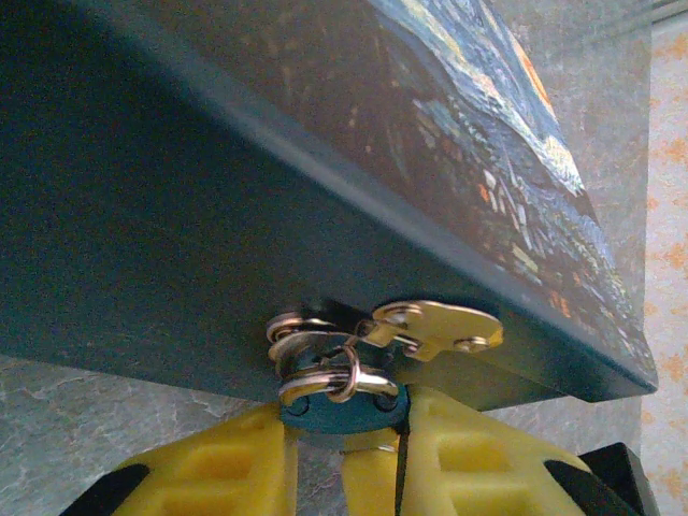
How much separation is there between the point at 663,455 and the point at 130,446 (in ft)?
2.125

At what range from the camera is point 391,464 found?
106 mm

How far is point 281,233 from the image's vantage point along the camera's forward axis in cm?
5.3

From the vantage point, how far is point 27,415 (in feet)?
0.378

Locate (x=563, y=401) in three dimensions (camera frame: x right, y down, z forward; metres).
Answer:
(0.190, 0.121, 0.355)

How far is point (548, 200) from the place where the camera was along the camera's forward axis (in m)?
0.098

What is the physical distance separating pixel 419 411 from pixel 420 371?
1.5 centimetres

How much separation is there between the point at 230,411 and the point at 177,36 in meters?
0.142

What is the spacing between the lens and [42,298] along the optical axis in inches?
2.84

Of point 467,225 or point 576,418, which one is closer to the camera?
point 467,225

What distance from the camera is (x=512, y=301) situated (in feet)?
0.209

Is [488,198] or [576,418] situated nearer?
[488,198]

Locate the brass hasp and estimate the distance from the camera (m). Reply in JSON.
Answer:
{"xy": [434, 328], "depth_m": 0.067}

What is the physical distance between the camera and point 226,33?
0.140 feet

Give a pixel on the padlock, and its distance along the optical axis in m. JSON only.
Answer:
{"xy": [324, 412], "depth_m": 0.081}

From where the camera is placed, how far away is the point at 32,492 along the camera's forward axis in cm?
11.6

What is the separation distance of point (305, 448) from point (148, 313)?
0.407 feet

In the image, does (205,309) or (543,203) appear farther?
(543,203)

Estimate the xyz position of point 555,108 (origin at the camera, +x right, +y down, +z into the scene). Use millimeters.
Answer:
(177, -123, 342)
